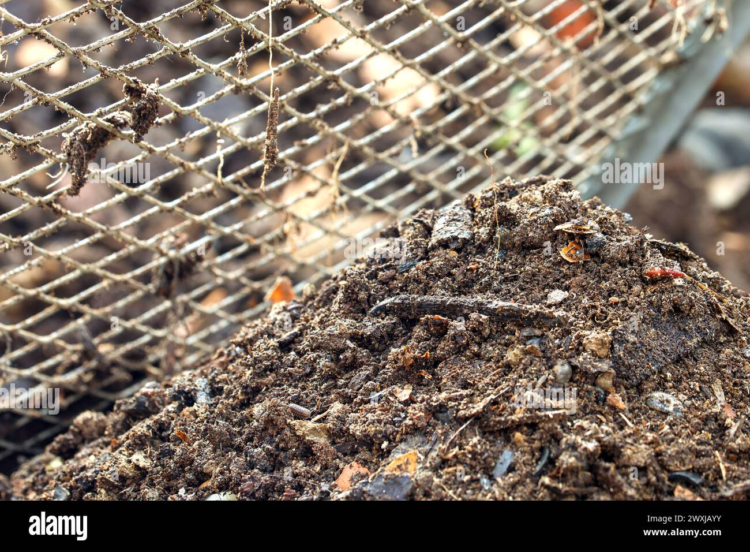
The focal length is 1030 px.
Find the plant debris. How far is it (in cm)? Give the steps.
Pixel: (100, 136)
Opposite edges: (66, 190), (157, 85)
Size in the image = sqrt((157 - 66)^2 + (190 - 85)^2) = 139 px
Real size: about 7.8 cm
Depth = focal length * real size / size in the image = 1030 * 7.8 / 139 = 57.8 cm
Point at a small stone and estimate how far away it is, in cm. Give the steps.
Pixel: (390, 487)
Opposite edges: (367, 489), (413, 485)
Size in the image = sqrt((413 - 367)^2 + (489 - 485)^2) = 46 px
Real size: about 2.2 cm
Depth = focal length * real size / size in the image = 1030 * 2.2 / 46 = 49.3 cm
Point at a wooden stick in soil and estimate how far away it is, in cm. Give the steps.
Pixel: (467, 309)
Opposite edges: (372, 307), (566, 314)
Size in the image = sqrt((566 - 372)^2 + (314 - 307)^2) = 194 px
Real size: about 10.1 cm
Depth = focal length * real size / size in the image = 1030 * 10.1 / 194 = 53.6 cm
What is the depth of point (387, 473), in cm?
48.3
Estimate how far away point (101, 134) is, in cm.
57.8
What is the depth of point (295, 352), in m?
0.56
